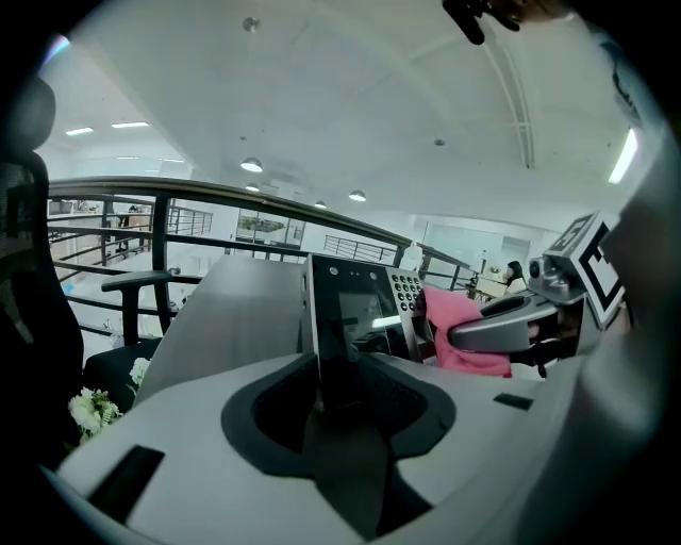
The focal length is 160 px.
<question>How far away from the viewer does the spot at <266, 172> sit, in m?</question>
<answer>Approx. 4.860 metres</answer>
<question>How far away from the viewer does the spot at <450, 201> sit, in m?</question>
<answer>Approx. 3.271 metres</answer>
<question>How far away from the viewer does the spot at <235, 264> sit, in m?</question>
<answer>Approx. 0.462 metres</answer>
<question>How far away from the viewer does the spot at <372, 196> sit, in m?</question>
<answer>Approx. 5.040 metres</answer>
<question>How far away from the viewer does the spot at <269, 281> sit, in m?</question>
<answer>Approx. 0.419 metres</answer>
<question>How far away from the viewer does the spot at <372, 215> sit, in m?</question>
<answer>Approx. 5.587 metres</answer>
